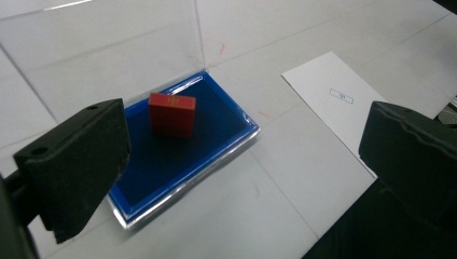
The small red block — depth (cm)? A rough figure will do. Answer in a sentence. The small red block is at a depth of 17 centimetres.
How far should the jaws open to grab the small red block (cm)? A rough figure will do. Answer in a sentence. From the image, the width of the small red block is estimated at 3 centimetres.
Need depth of the shallow blue tray from the camera. I need it in cm. A rough figure will do. Answer in a sentence. The range from the camera to the shallow blue tray is 20 centimetres.
